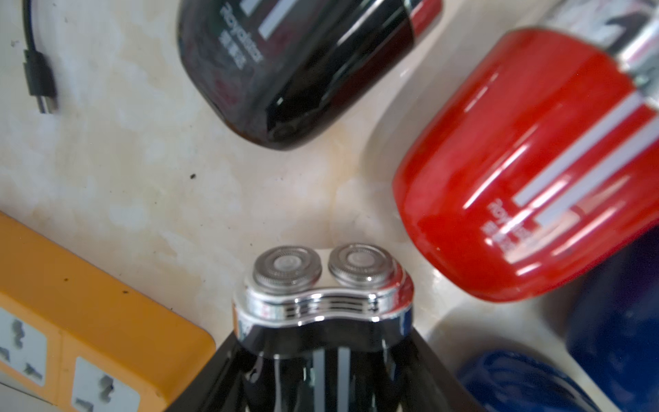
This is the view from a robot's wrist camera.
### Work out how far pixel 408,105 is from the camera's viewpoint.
8.3 cm.

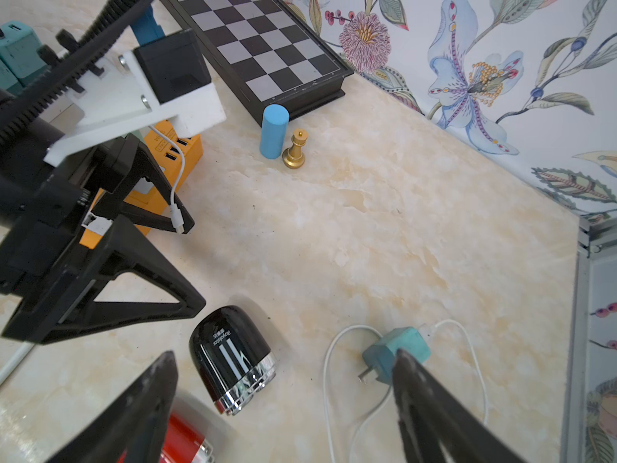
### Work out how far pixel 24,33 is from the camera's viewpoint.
23.0 cm.

